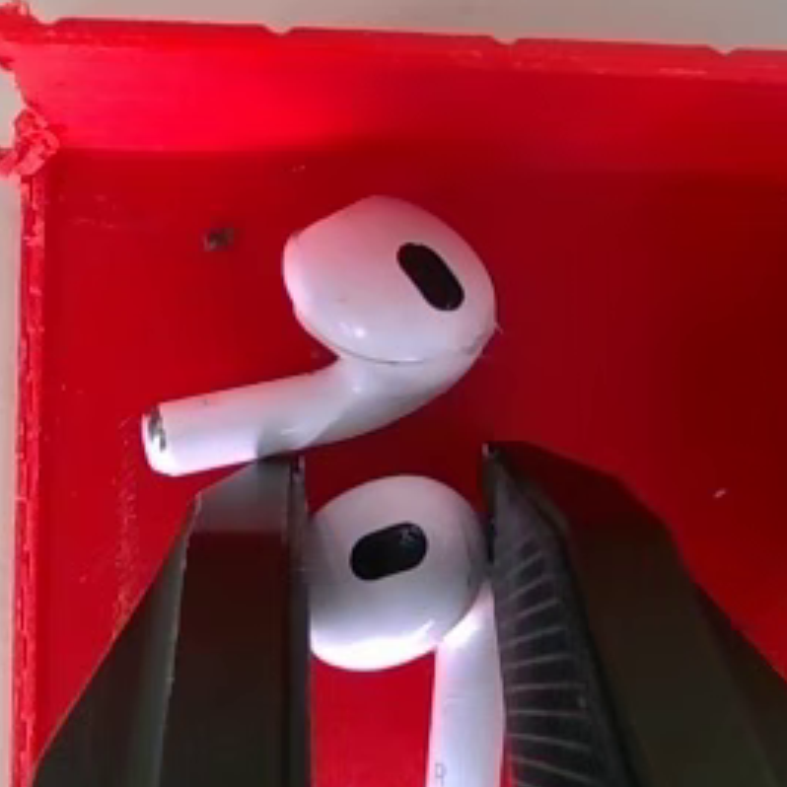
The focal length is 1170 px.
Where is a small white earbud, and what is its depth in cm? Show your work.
Position in the image: (389, 288)
Endpoints: (252, 460), (442, 226)
Apparent size = √((442 − 252)² + (460 − 226)²) = 301 px
Real size ≈ 2.5 cm
Depth = focal length × real size ÷ apparent size = 1170 × 2.5 ÷ 301 = 9.7 cm
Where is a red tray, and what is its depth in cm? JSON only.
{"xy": [761, 258], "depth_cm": 11.2}
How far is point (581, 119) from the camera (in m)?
0.093
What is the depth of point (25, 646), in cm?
11.1
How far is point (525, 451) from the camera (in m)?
0.090
